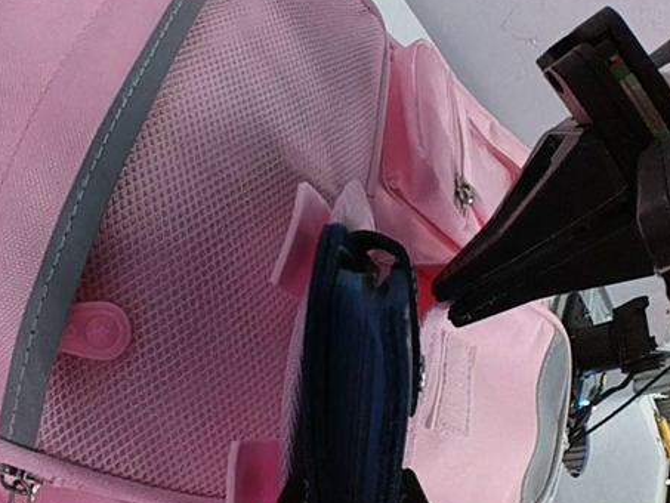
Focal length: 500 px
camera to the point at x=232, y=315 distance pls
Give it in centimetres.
Roughly 13 cm
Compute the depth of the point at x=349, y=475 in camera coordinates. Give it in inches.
Roughly 3 in
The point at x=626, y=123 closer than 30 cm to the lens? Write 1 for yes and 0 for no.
1
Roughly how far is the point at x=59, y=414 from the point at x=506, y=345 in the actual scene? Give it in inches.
Roughly 8 in
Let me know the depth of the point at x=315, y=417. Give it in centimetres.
Roughly 8 cm
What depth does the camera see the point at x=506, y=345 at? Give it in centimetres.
Roughly 23 cm
